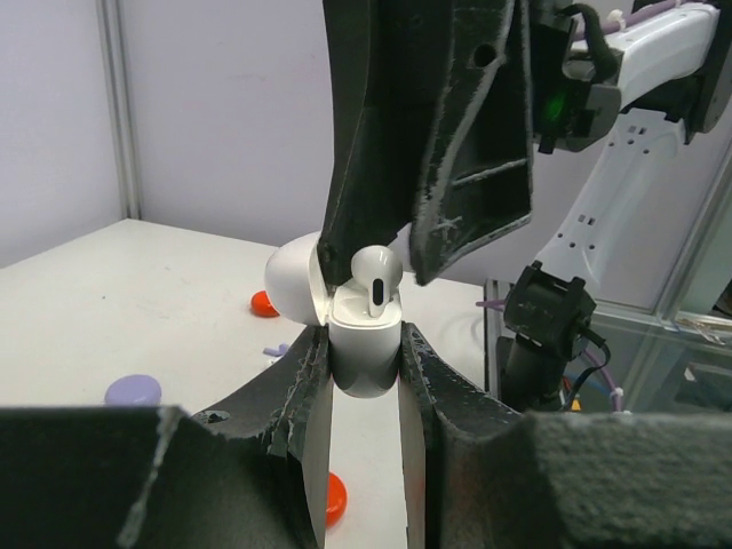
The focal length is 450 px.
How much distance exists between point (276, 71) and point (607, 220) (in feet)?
1.907

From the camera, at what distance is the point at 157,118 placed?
836 mm

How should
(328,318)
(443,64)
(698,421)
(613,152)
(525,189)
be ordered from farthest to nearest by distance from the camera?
(613,152), (525,189), (443,64), (328,318), (698,421)

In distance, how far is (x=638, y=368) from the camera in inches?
30.15

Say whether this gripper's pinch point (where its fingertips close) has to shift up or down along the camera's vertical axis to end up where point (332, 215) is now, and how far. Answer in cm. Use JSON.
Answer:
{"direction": "up", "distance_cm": 3.8}

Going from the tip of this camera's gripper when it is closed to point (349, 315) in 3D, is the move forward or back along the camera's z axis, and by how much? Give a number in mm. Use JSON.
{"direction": "back", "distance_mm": 27}

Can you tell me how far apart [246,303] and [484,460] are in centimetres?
62.2

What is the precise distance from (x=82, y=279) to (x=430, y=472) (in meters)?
0.716

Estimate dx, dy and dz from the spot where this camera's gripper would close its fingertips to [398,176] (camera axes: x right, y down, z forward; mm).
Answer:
(12, -57, 23)

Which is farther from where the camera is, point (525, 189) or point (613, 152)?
point (613, 152)

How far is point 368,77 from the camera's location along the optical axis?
15.3cm

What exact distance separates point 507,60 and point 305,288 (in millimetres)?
112

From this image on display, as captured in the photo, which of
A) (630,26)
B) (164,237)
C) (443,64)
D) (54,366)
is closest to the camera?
(443,64)

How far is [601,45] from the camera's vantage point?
275 mm

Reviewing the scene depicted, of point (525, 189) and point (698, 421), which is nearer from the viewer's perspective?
point (698, 421)

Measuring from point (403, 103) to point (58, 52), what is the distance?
30.99 inches

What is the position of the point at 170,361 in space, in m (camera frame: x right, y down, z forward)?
(-0.220, 0.094, 0.503)

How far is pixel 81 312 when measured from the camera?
1.871ft

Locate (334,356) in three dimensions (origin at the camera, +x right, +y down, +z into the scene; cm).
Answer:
(-0.9, 2.2, 12.7)

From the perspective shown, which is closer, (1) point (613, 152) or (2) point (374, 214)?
(2) point (374, 214)

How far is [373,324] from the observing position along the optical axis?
0.388 feet

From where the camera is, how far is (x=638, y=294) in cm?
76.6

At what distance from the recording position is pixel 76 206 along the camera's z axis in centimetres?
78.3

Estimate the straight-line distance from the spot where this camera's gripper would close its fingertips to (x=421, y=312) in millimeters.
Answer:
529

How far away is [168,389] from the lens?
46.3 cm

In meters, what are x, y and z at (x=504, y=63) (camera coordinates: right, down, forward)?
(0.050, -0.077, 0.160)

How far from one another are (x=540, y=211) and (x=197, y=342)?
1.890 feet
